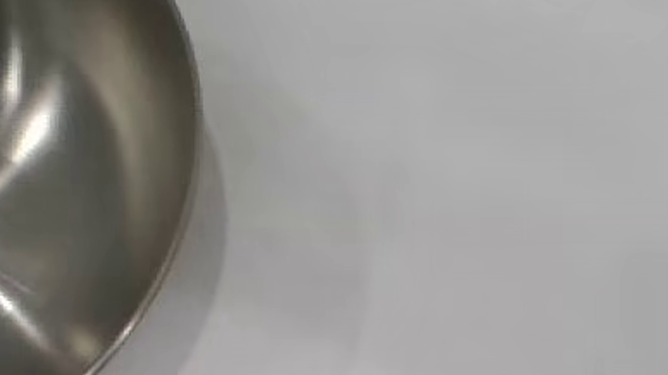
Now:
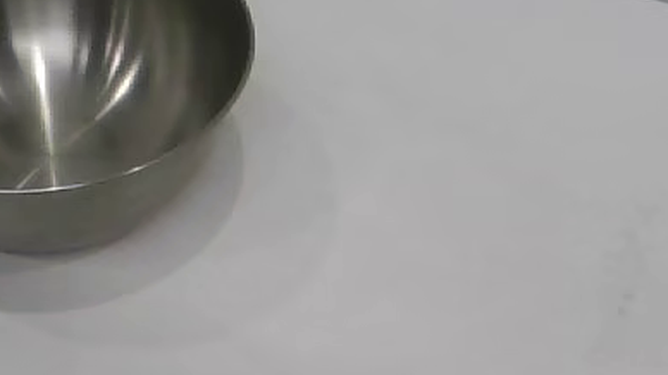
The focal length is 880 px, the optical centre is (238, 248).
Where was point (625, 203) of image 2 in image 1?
out of view
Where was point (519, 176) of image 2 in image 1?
[622, 222]
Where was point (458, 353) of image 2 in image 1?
out of view
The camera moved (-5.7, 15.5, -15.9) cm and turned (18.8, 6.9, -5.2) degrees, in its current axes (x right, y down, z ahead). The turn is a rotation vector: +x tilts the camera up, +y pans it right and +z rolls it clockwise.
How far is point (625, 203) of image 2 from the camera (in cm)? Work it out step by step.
Match in image 1: out of view, so can't triangulate
Depth ≈ 49.2 cm
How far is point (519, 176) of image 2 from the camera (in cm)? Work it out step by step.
Match in image 1: (622, 222)
Lens distortion: small
Corrected for the turn = (622, 222) rotated by (-18.8, -6.9, 5.2) degrees = (504, 545)
Disparity in y = 545 − 176 = 369 px
Pixels from centre = 545 − 248 = 297 px
Depth = (focal length × move down − pixels from centre × move ahead) ÷ disparity = (880 × 15.5 − 297 × (-15.9)) ÷ 369 = (13640 − (-4722.3)) ÷ 369 = 18362.3 ÷ 369 = 49.8 cm
